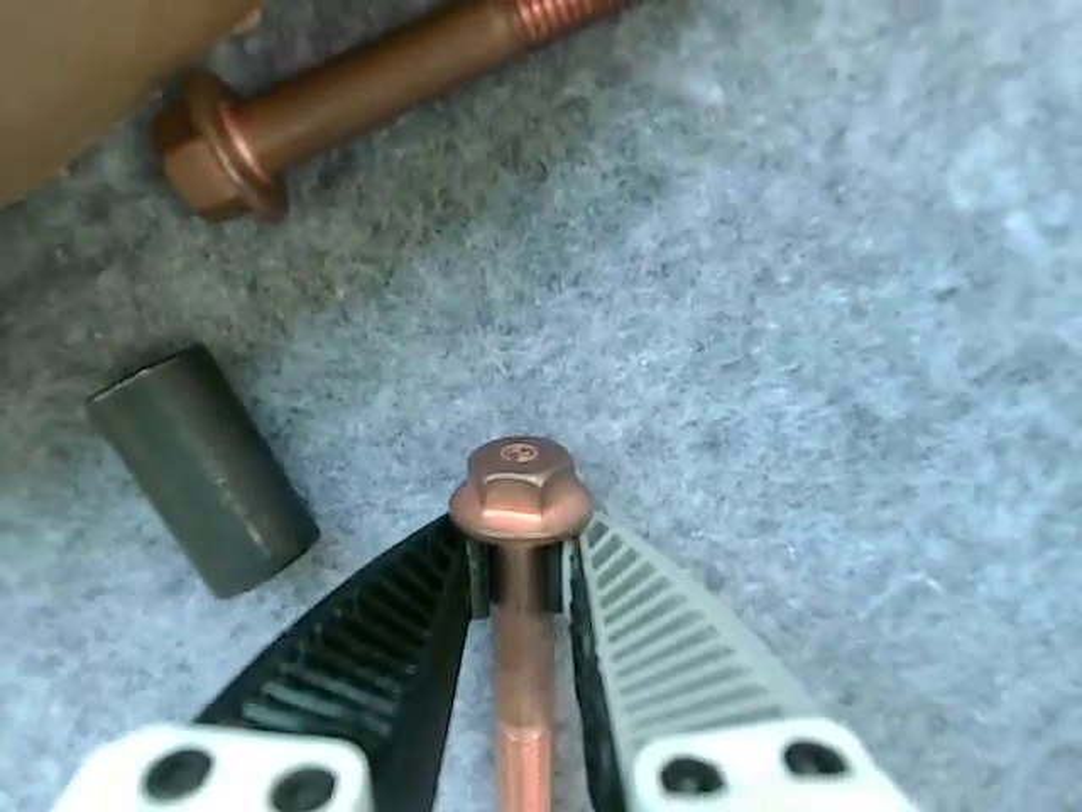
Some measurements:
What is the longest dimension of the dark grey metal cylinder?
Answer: 3.3 cm
